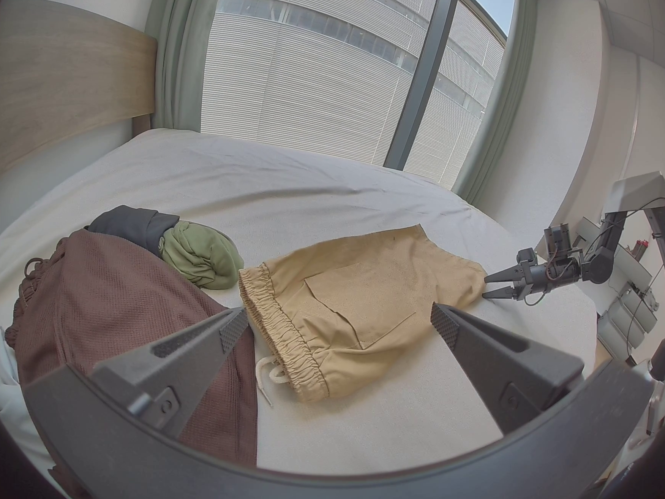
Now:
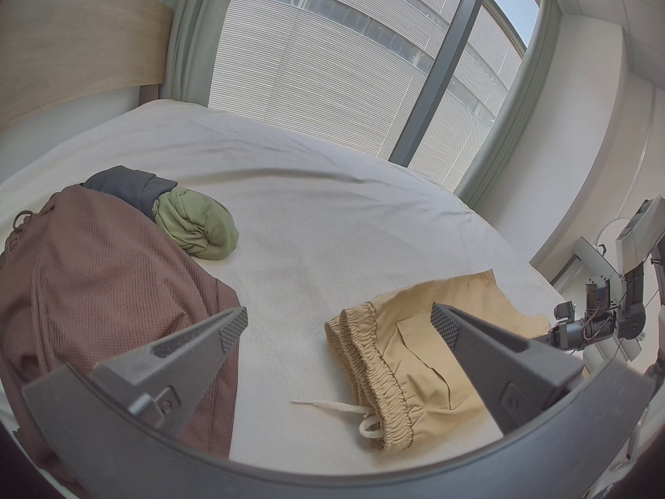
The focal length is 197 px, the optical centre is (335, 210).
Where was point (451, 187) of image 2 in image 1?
[449, 183]
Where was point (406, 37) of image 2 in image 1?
[388, 40]
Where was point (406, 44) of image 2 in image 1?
[389, 46]
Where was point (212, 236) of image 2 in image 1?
[219, 267]
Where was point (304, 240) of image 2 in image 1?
hidden
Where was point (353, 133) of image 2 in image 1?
[346, 141]
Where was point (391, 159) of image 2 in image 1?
[386, 162]
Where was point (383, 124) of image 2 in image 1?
[374, 128]
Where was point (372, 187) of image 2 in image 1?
[369, 195]
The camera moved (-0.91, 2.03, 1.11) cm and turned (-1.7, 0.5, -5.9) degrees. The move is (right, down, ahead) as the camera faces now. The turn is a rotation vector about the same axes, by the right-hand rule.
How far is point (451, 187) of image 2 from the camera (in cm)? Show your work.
Same point in image 1: (449, 183)
Lens distortion: too large to triangulate
Estimated depth ≈ 173.6 cm
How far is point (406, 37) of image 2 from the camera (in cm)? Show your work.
Same point in image 1: (388, 40)
Lens distortion: too large to triangulate
Estimated depth ≈ 99.9 cm
